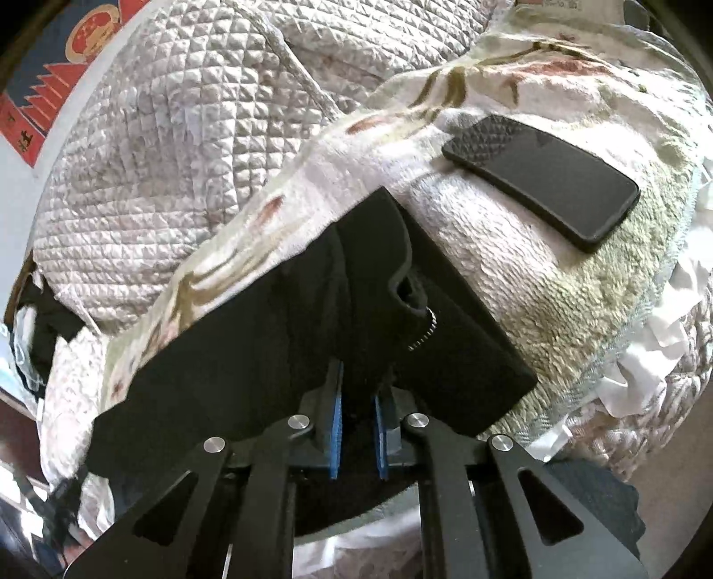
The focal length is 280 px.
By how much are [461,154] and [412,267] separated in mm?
111

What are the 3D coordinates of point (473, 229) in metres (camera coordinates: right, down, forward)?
(0.072, -0.042, 0.151)

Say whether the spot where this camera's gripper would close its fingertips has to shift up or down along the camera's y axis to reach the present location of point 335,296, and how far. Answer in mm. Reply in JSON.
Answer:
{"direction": "up", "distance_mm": 38}

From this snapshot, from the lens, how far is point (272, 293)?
0.698 feet

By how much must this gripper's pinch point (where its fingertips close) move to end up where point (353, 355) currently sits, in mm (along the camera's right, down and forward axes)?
(-2, -6, 15)

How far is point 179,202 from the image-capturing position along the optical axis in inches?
16.81

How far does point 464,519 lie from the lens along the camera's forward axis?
4.2cm

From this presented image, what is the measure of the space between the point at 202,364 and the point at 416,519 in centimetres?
21.2

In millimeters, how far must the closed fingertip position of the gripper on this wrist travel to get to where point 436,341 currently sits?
42

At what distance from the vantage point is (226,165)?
0.405 meters

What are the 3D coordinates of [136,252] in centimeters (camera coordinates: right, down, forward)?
(-46.5, -9.9, 44.4)

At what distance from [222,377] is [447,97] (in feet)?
1.308

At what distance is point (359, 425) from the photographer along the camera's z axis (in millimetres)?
126

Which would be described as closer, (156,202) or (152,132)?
(152,132)

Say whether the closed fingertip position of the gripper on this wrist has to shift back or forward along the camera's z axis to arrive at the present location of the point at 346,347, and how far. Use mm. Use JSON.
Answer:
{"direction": "forward", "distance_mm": 20}

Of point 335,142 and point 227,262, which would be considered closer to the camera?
point 335,142

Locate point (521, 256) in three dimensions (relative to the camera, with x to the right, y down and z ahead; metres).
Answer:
(0.090, -0.023, 0.127)

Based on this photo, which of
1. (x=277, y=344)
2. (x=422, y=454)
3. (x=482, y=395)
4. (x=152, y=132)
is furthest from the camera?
(x=152, y=132)

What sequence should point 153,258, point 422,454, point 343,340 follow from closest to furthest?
point 422,454, point 343,340, point 153,258

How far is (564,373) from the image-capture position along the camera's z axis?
0.315ft

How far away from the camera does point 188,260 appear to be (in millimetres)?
443

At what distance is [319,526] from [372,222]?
0.199m

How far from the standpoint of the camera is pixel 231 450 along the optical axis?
0.220 feet

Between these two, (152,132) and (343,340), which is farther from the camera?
(152,132)

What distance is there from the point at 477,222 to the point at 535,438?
0.126 metres

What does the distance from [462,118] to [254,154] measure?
1.203 feet

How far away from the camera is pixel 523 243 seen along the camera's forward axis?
0.130 m
